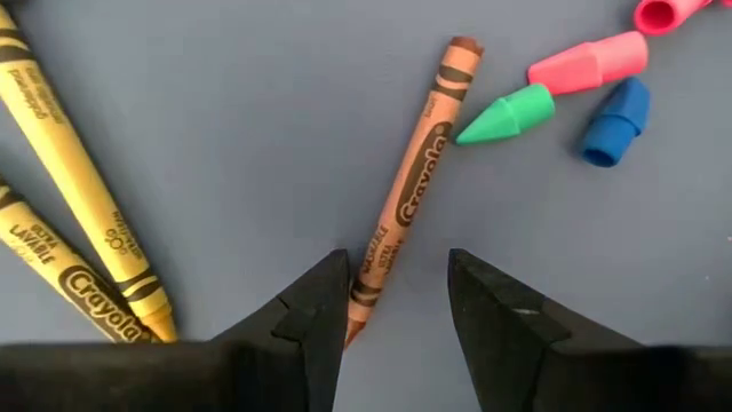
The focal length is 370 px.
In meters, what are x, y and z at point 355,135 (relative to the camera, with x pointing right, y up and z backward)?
(-0.002, 0.018, -0.096)

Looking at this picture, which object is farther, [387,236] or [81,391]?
[387,236]

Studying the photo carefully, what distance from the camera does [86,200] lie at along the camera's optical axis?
0.09m

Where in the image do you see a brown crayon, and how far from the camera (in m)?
(408, 188), 0.096 m

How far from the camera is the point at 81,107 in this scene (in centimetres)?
8.8

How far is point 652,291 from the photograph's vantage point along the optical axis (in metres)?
0.12

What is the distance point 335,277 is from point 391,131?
40mm

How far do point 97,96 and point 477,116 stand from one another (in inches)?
3.68

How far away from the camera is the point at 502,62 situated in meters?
0.09

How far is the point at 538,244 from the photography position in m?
0.11

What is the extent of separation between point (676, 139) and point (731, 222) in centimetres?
3.7

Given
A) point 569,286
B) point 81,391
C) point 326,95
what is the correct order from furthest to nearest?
point 569,286, point 326,95, point 81,391

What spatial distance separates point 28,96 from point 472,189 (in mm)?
107

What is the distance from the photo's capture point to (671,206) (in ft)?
0.37

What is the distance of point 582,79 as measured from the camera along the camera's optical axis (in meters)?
0.09

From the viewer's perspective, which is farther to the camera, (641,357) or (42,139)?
(42,139)

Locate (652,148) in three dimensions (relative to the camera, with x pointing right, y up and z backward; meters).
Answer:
(0.083, 0.016, -0.106)

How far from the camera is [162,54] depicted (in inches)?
3.38
